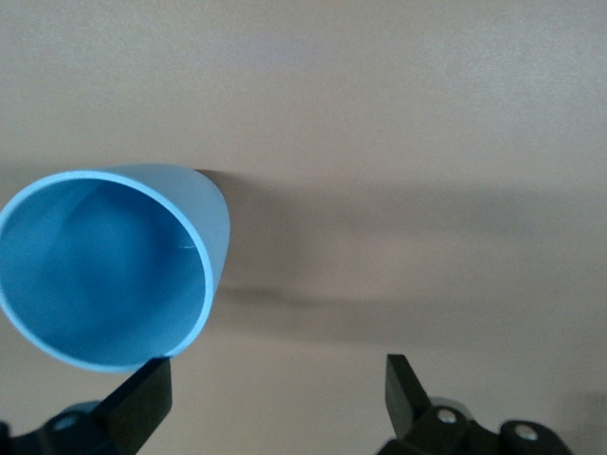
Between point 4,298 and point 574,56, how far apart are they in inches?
11.84

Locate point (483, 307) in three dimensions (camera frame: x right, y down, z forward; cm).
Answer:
(12.4, 5.5, 25.5)

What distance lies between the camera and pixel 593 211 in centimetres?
23.5

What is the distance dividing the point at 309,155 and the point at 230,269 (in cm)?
9.1

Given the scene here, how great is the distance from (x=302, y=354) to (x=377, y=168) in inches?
5.60

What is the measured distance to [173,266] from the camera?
215mm

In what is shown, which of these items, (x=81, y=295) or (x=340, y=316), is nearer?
(x=81, y=295)

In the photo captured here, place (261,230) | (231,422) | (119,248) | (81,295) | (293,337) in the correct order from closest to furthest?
(81,295), (119,248), (261,230), (293,337), (231,422)

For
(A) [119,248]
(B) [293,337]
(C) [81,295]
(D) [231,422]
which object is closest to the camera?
(C) [81,295]

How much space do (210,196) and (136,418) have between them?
0.341 ft

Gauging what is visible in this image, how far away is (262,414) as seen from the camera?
281mm

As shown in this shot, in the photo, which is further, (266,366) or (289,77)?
(266,366)

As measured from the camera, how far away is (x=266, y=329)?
10.20 inches

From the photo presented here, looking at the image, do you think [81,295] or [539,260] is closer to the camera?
[81,295]

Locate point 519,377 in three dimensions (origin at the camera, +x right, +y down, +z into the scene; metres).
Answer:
(0.160, 0.112, 0.272)

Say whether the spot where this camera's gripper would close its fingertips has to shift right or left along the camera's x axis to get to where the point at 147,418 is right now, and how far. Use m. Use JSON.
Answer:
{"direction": "left", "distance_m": 0.045}

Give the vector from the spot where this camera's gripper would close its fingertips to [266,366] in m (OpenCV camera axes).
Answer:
(-0.018, 0.041, 0.104)

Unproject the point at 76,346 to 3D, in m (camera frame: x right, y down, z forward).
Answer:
(-0.090, 0.046, 0.143)

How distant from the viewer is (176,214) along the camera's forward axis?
5.01 inches

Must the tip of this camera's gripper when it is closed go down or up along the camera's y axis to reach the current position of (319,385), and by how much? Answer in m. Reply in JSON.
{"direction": "down", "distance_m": 0.057}

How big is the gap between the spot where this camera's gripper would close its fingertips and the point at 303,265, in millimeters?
89

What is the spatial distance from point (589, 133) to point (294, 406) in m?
0.271

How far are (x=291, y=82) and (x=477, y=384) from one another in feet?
0.826

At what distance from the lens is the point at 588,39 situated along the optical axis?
0.676 feet

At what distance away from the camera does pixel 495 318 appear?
0.258m

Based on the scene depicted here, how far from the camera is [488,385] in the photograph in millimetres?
274

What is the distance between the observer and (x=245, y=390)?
27.4cm
